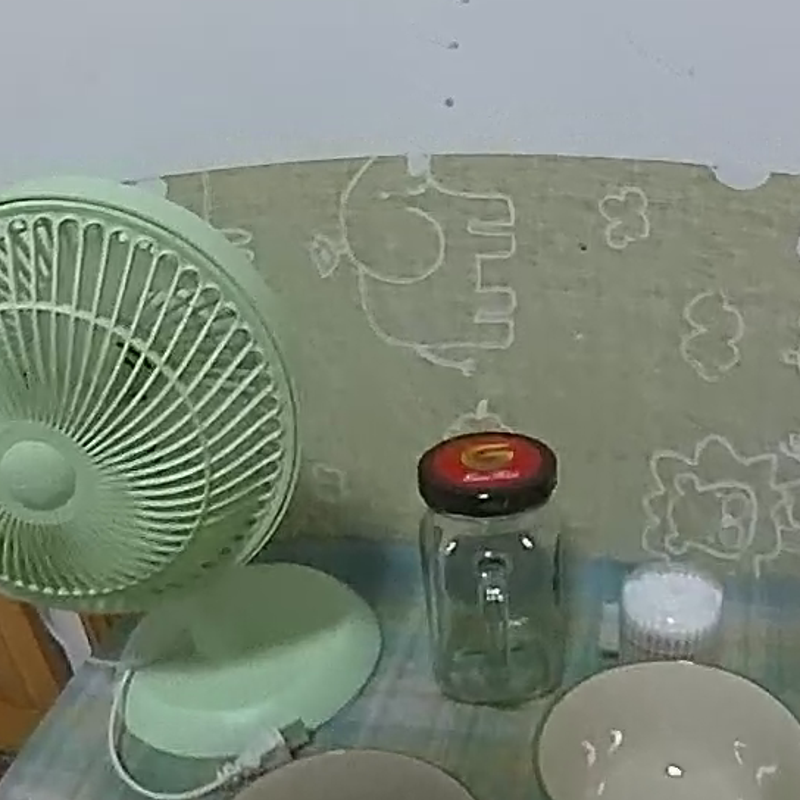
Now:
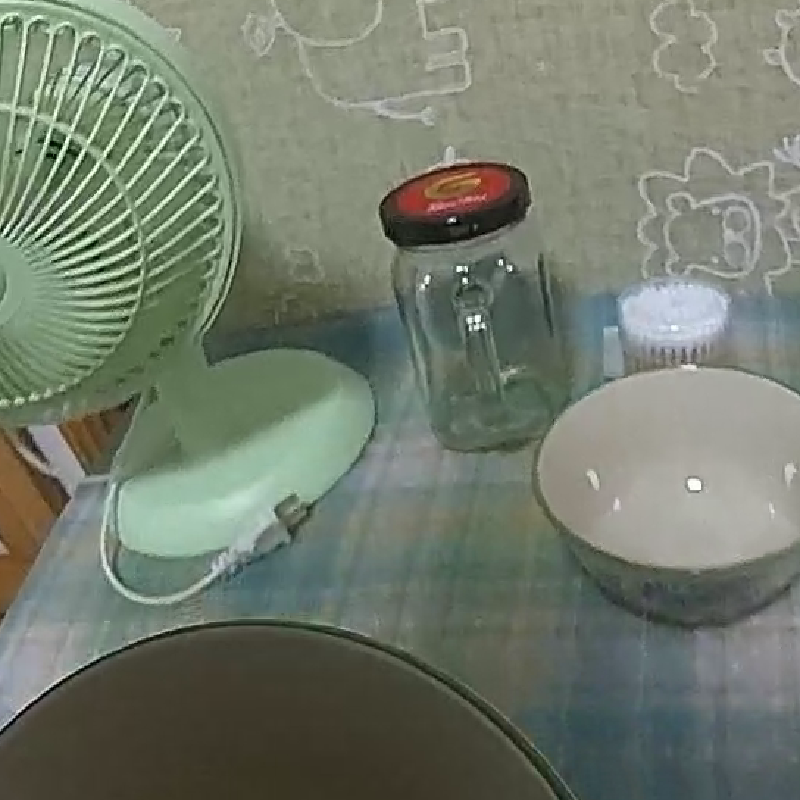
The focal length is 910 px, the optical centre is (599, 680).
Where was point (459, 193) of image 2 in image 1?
[493, 465]
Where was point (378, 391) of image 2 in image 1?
[386, 625]
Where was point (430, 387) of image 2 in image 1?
[438, 634]
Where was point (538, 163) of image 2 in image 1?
[563, 430]
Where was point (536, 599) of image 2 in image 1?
out of view
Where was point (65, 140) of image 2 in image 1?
[141, 356]
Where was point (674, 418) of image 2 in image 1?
[662, 707]
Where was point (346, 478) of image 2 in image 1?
[349, 708]
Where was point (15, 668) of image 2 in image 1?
out of view
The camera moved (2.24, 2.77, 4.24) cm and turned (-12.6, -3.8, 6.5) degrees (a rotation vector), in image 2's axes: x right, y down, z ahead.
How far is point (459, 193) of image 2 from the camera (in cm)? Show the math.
In image 1: (493, 465)
Lens distortion: too large to triangulate
Estimated depth ≈ 37.7 cm
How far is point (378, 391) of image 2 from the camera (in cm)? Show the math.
In image 1: (386, 625)
Lens distortion: too large to triangulate
Estimated depth ≈ 51.9 cm
